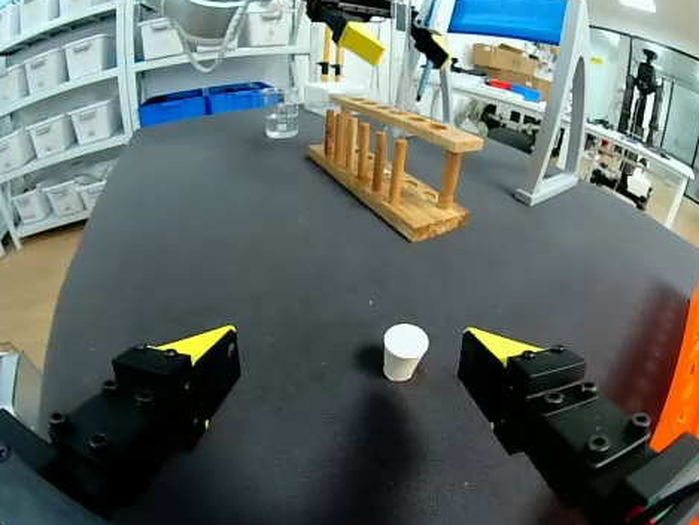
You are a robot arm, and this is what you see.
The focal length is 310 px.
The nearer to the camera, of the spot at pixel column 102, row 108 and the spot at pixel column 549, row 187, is the spot at pixel column 549, row 187.
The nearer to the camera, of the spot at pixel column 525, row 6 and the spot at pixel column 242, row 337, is the spot at pixel column 242, row 337.
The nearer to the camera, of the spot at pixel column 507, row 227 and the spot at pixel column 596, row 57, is the spot at pixel column 507, row 227.
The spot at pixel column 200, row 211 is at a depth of 292 mm.
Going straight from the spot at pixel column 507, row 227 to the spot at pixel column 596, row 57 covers 6200 mm.
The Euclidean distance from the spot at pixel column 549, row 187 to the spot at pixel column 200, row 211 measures 421 mm.
